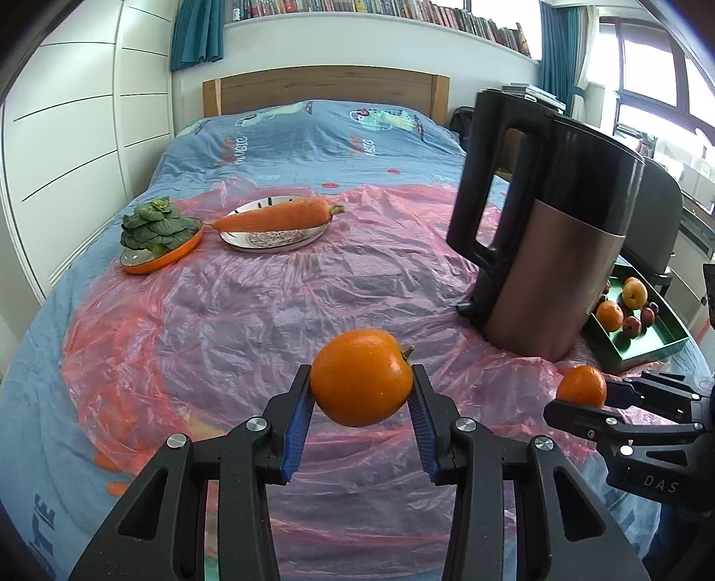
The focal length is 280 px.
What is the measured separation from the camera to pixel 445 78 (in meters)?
1.26

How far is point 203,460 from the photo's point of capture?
0.201ft

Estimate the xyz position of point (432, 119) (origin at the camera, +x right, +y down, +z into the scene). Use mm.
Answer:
(480, -1174, 1449)

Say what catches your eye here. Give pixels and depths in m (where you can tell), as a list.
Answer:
- silver plate (273, 242): 0.382 m
- carrot (277, 216): 0.393 m
- tray (644, 348)
- green vegetable (154, 227): 0.340 m
- orange dish (167, 259): 0.346 m
- pink plastic sheet (249, 313): 0.277 m

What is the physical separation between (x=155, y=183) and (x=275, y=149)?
502 millimetres

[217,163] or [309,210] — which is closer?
[309,210]

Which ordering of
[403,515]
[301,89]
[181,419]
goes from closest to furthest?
[403,515] → [181,419] → [301,89]

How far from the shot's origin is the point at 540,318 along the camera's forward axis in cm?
21.9

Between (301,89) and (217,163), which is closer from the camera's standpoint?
(217,163)

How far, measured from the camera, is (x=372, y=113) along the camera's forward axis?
109.6 cm

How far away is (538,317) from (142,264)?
521 mm

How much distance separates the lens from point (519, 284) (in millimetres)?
224

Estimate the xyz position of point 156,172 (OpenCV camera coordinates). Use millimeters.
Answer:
(-869, -556, 845)

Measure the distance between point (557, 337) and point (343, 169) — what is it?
74.3cm

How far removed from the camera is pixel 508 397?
0.20 m

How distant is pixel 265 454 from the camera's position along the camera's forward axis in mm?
68

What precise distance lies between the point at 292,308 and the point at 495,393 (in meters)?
0.22

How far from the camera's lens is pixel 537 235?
0.632 ft
